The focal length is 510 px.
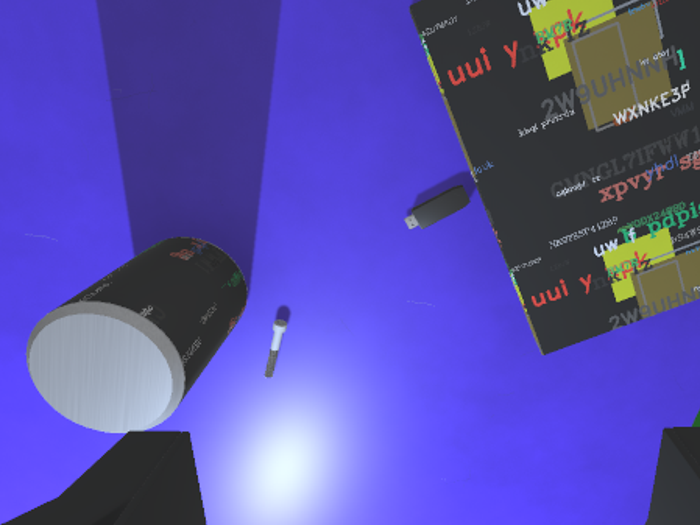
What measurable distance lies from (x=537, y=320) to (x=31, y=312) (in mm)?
344

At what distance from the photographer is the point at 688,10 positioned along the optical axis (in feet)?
0.806

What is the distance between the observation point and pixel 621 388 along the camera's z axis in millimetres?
354

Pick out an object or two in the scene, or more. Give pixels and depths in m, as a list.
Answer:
- plug (438, 207): 0.318 m
- book (605, 116): 0.268 m
- can (137, 337): 0.252 m
- bolt (275, 346): 0.365 m

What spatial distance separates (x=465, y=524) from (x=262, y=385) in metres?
0.209

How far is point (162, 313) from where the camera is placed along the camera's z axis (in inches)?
10.38

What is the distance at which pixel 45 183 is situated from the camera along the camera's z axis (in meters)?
0.351

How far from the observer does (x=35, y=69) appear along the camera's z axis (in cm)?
32.7

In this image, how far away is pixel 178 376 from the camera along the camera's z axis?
26.0 cm

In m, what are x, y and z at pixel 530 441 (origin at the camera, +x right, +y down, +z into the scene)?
(0.143, 0.142, 0.378)

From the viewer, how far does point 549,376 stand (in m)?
0.357

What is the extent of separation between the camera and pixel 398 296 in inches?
13.76

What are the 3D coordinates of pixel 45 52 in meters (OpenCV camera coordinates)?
(-0.170, -0.120, 0.323)
